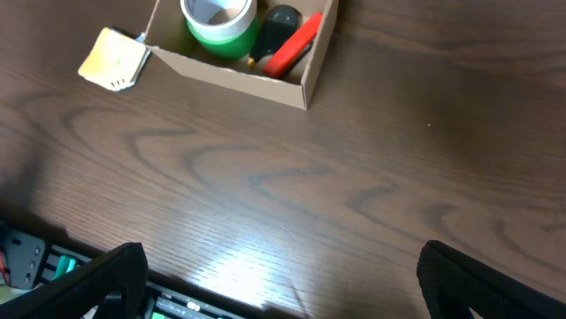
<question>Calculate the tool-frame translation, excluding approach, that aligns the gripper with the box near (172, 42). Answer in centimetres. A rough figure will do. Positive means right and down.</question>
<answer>(-14, -5)</answer>
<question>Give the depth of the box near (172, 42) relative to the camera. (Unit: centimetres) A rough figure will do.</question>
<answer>36</answer>
